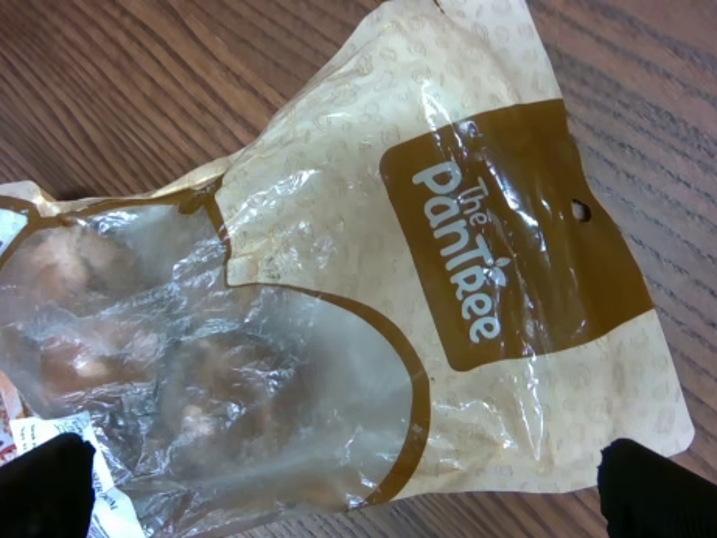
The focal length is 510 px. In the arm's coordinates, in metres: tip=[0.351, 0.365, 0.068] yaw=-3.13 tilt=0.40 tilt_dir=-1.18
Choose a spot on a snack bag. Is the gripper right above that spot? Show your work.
Snack bag: at (338, 328)
Going straight down, the gripper lands at: (387, 388)
Error right in the picture: about -0.014 m
Error up in the picture: about 0.018 m
Picture right, in the arm's axes = (cos(yaw), sin(yaw)) = (cos(-3.13), sin(-3.13)) = (-1.000, -0.012)
Picture up, in the arm's axes = (-sin(yaw), cos(yaw)) = (0.012, -1.000)
Move = error right * picture right + error up * picture up = -0.014 * (-1.000, -0.012) + 0.018 * (0.012, -1.000) = (0.014, -0.018) m
New position = tip + move = (0.351, 0.365) + (0.014, -0.018) = (0.365, 0.347) m
Length of the move = sqrt(0.014^2 + (-0.018)^2) = 0.023 m
Lined up (within 0.02 m)? 0.023 >= 0.02, so no
